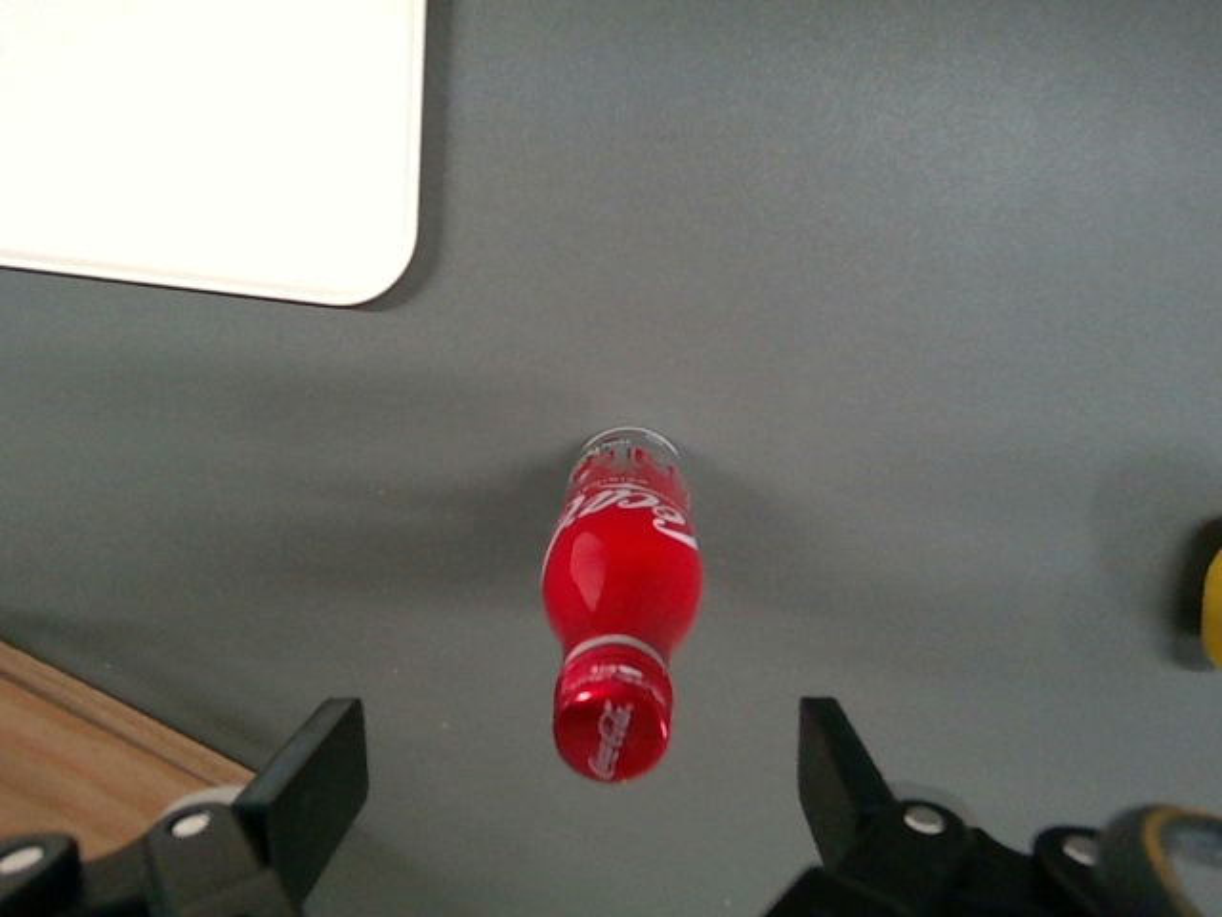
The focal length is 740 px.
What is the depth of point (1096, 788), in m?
0.386
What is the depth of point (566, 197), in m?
0.303
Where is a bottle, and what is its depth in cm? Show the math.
Position in the image: (621, 564)
Edge pixels: (545, 604), (695, 604)
Apparent span = 695 − 545 = 150 px
True span ≈ 4.5 cm
Depth = focal length × true span ÷ apparent span = 740 × 4.5 ÷ 150 = 22.2 cm
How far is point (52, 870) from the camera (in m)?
0.089
